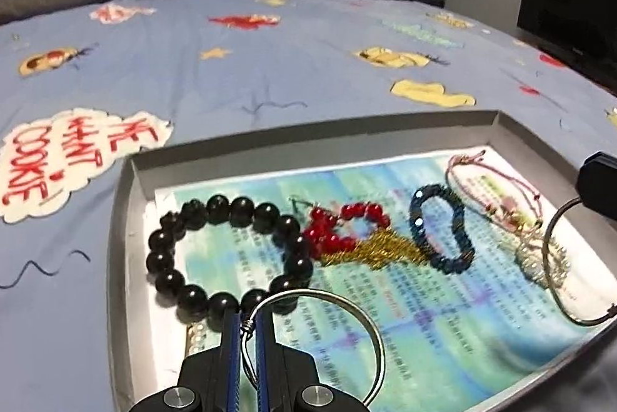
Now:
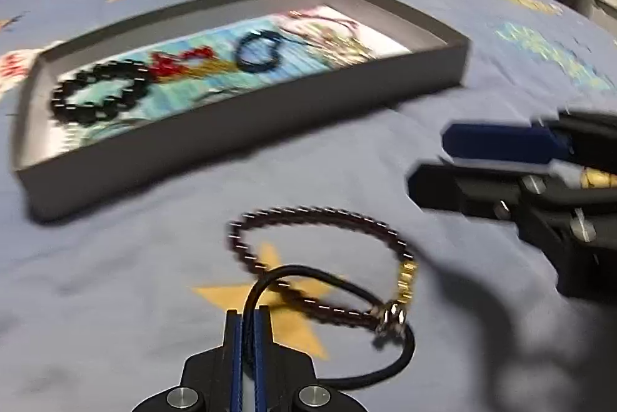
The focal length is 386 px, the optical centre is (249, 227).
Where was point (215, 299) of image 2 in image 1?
out of view
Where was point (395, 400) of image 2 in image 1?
out of view
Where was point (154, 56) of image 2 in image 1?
[308, 210]
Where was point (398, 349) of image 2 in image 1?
out of view
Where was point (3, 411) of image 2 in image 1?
out of view
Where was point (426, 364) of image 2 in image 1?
out of view
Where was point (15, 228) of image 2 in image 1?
out of view
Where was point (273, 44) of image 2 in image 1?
[452, 212]
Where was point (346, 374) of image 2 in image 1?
out of view
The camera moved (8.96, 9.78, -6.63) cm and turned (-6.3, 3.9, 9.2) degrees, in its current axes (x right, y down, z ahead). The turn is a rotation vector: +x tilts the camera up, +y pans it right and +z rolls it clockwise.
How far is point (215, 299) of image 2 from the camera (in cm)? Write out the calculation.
Match in image 1: out of view, so can't triangulate
Estimated depth ~ 14.0 cm
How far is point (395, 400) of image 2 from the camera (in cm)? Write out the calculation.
Match in image 1: out of view, so can't triangulate
Estimated depth ~ 11.4 cm
